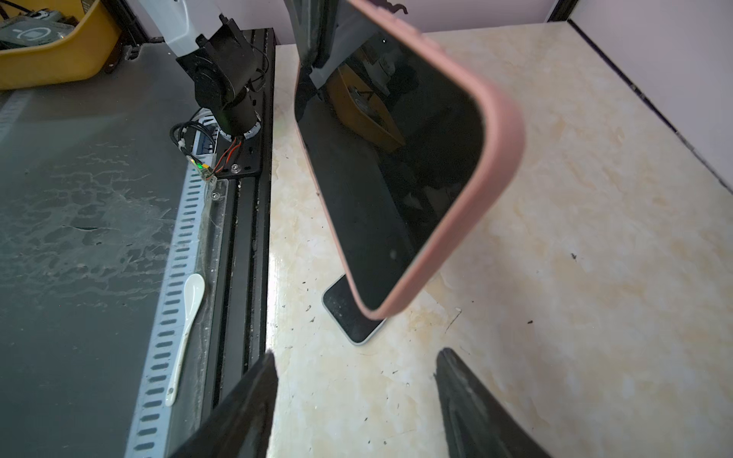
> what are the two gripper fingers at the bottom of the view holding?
they aren't holding anything, the space between them is empty.
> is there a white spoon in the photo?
yes, a white spoon is lying on the left side.
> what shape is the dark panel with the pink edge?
it's a rectangle with rounded corners.
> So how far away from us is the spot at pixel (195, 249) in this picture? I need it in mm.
349
